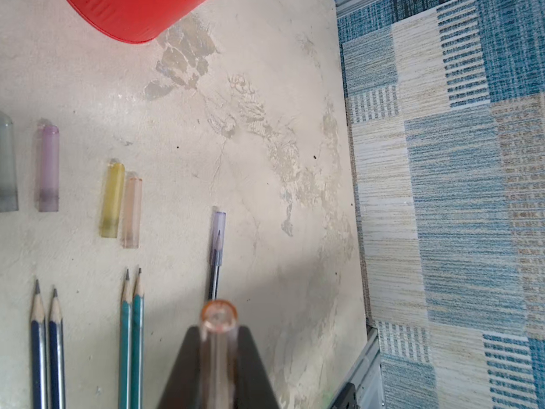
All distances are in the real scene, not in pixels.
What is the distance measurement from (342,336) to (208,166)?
395 mm

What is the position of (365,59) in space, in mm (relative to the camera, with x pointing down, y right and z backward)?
(-322, 211, -711)

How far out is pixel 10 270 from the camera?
5.41 inches

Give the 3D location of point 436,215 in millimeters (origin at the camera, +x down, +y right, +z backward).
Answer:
(15, 320, -661)

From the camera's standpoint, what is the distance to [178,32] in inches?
9.90

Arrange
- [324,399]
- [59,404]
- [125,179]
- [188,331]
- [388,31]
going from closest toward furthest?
1. [188,331]
2. [59,404]
3. [125,179]
4. [324,399]
5. [388,31]

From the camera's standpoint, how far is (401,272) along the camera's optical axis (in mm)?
699

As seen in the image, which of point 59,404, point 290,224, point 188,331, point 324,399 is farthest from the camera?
point 324,399

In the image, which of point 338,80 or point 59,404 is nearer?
point 59,404

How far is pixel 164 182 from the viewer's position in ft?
0.752

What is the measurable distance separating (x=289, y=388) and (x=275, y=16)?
47.0 cm

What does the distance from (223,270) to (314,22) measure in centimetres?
48.4

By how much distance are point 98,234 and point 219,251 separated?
0.387 ft

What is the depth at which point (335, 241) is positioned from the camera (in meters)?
0.550

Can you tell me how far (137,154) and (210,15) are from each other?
0.181 meters

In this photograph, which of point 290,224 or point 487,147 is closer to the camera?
point 290,224

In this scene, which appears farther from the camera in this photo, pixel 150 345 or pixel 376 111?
pixel 376 111

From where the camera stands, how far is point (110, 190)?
0.186 metres

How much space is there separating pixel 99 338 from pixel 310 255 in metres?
0.328

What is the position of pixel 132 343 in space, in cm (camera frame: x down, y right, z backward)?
(8.9, -9.7, -19.7)

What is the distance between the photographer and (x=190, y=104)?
26.0 centimetres

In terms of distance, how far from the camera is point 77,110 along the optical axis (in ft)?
0.552

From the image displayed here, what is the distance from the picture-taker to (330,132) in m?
0.579
